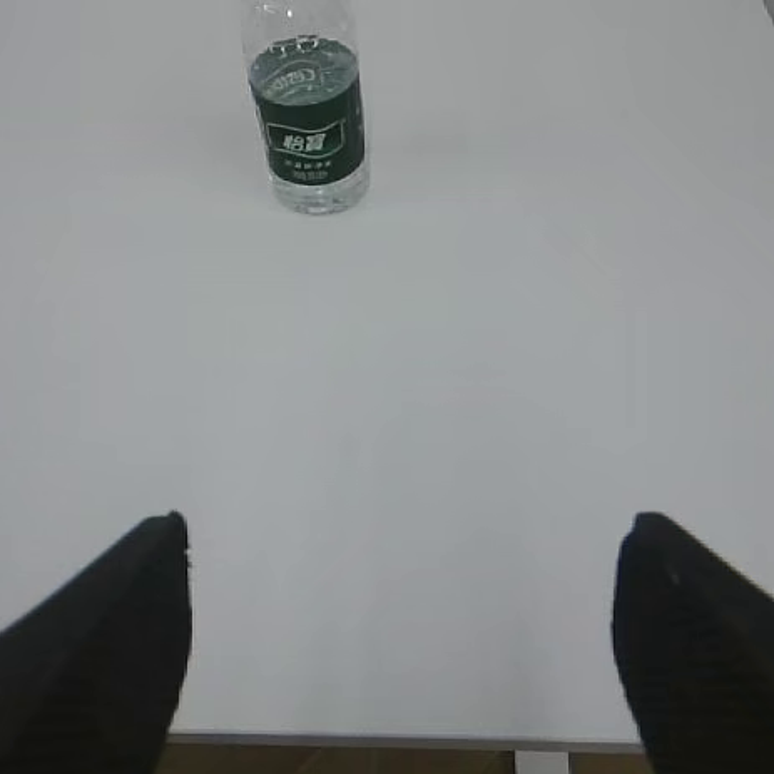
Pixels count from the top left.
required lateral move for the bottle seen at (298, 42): left
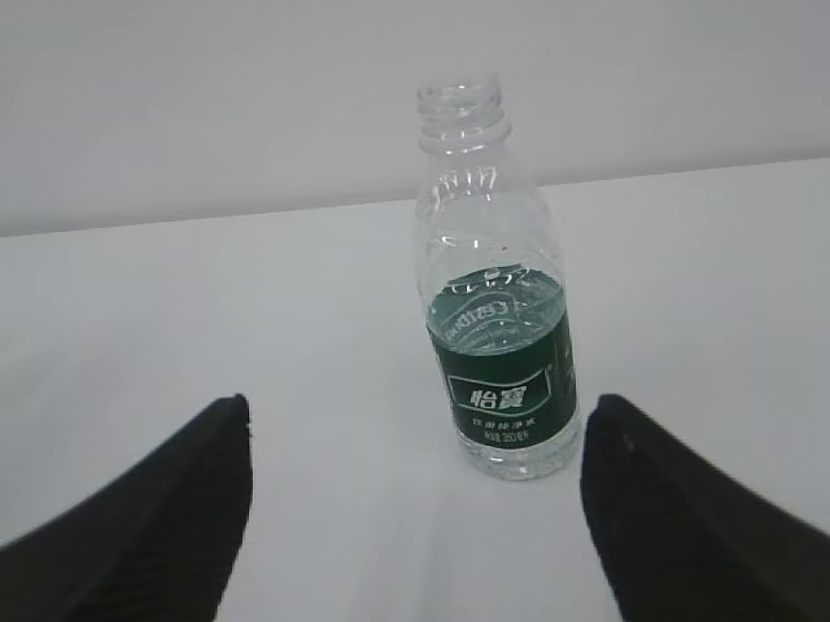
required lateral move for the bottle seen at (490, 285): right
